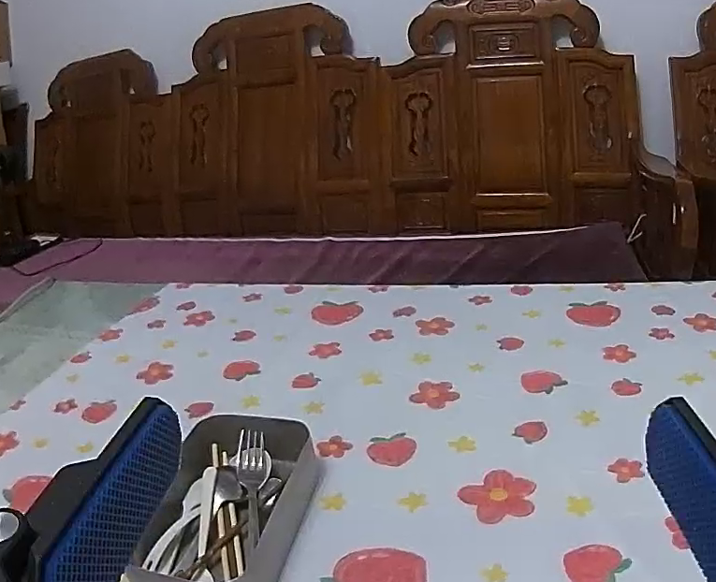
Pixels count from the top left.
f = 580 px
Question: the spot at (589, 288) further from lens than the spot at (393, 449)
Write 1 for yes and 0 for no.
Answer: 1

Question: Please compare the spot at (402, 59) and the spot at (499, 414) and say which is nearer to the camera.
Answer: The spot at (499, 414)

Question: I'd like to know which is nearer the camera: the spot at (329, 330) or the spot at (224, 66).
Answer: The spot at (329, 330)

Question: Determine the distance from the spot at (329, 330) to the spot at (224, 66).
Answer: 121 centimeters

Question: What's the depth to the spot at (528, 407)?
Answer: 61 centimeters

